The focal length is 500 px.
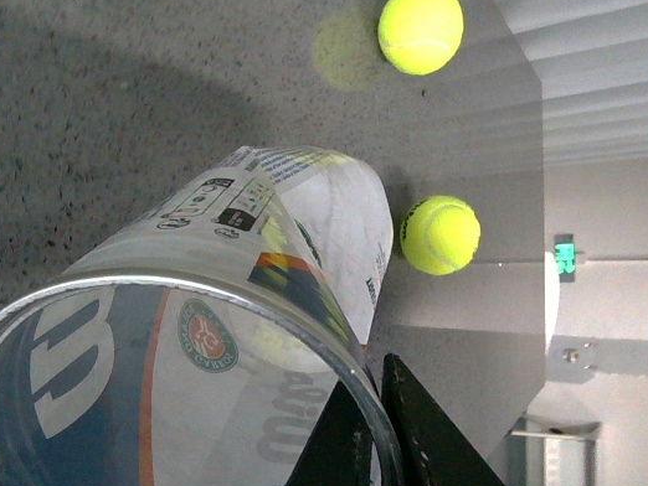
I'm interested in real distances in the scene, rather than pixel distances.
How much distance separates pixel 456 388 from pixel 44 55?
52.9cm

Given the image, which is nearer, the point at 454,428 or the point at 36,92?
the point at 454,428

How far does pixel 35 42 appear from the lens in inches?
6.92

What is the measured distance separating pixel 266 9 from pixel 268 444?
249 mm

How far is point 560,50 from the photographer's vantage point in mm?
861

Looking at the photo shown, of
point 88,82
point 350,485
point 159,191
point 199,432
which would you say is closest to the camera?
point 350,485

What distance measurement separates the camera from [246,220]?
0.341 feet

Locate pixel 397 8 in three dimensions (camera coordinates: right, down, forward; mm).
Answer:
(55, -176, 380)

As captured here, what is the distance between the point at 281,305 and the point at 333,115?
292 millimetres

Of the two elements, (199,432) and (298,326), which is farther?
(199,432)

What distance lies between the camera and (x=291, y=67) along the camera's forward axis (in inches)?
12.16

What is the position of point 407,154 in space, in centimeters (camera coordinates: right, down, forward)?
(7.7, -8.1, 46.1)

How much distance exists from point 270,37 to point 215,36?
0.157 ft

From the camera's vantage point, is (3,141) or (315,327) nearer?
(315,327)

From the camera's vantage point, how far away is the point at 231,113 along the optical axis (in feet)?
0.854

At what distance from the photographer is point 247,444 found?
0.414ft

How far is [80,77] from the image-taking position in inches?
7.45

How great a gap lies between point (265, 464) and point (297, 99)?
239 mm

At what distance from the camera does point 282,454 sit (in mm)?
123

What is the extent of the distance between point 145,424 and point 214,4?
21.1 cm

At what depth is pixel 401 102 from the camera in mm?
452

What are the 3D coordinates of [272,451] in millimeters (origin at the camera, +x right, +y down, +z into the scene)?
(-13, 54, 124)

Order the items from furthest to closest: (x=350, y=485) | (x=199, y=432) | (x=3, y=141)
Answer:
(x=3, y=141)
(x=199, y=432)
(x=350, y=485)
